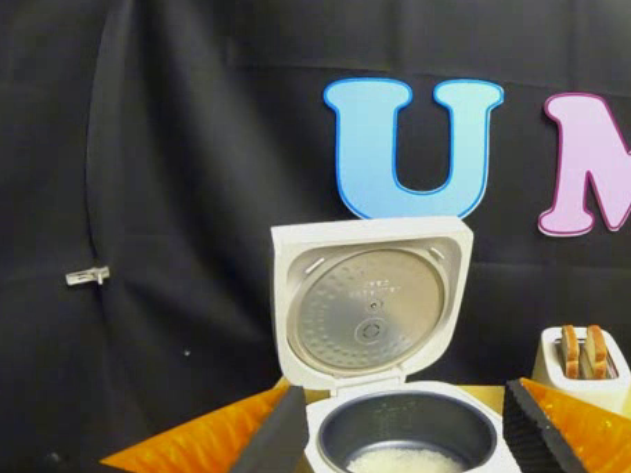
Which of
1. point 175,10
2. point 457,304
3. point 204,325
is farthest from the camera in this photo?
point 204,325

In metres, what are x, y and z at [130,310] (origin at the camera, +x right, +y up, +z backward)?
(-0.412, -0.192, -0.915)

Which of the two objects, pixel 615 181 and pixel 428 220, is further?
pixel 615 181

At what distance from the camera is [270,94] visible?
2.587 feet

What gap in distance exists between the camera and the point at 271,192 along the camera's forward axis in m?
0.83

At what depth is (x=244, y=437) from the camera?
11.9 cm

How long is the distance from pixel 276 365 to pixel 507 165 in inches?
26.13

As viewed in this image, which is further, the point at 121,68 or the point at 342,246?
the point at 121,68

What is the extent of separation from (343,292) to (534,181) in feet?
1.55

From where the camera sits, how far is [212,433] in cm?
12.0

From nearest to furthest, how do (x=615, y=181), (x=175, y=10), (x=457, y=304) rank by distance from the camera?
(x=457, y=304), (x=615, y=181), (x=175, y=10)

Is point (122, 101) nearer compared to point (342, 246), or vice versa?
point (342, 246)

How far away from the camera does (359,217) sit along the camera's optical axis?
2.669 ft

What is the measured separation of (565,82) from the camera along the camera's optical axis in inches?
26.58

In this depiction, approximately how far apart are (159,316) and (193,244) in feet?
0.68

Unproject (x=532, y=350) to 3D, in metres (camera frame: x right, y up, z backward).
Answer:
(0.426, -0.277, -0.798)

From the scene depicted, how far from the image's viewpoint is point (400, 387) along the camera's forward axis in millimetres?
562

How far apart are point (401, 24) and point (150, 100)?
528mm

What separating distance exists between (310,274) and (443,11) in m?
0.61

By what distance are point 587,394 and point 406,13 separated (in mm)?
781

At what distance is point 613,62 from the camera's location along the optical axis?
2.090 ft

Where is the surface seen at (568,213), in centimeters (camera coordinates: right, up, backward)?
(46.5, 3.9, -72.4)

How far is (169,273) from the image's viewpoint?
902mm
